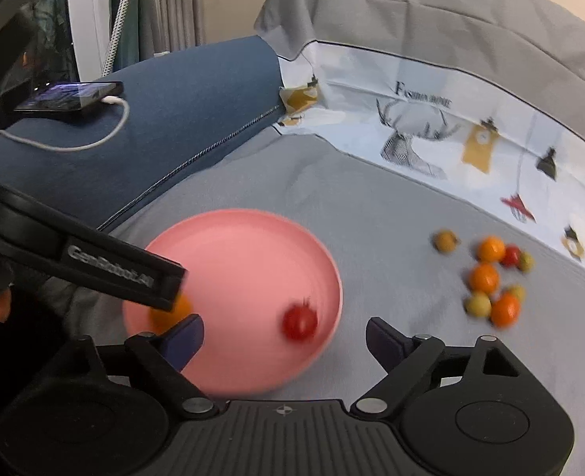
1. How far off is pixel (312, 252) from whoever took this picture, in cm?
29.4 cm
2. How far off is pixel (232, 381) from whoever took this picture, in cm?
20.4 cm
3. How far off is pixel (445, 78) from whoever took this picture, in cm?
44.6 cm
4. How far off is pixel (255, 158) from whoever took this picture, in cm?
42.7 cm
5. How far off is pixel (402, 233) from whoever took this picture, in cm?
35.6 cm
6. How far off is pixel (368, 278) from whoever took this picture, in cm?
30.2 cm
